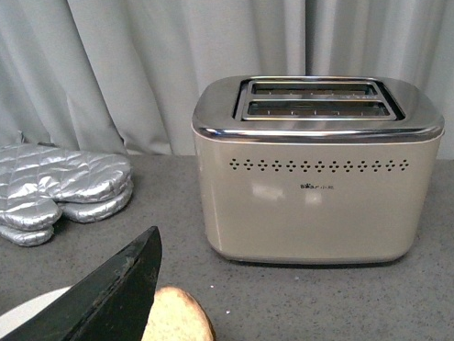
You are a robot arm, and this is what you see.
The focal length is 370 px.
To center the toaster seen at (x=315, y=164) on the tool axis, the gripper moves 30 millimetres to the right and 109 millimetres down.
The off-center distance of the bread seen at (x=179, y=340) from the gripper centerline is 82 millimetres to the left.
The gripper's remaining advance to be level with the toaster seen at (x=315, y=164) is 215 millimetres.
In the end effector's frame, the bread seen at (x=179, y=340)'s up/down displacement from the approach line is 196 millimetres down.
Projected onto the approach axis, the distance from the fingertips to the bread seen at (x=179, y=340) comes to 96 millimetres.
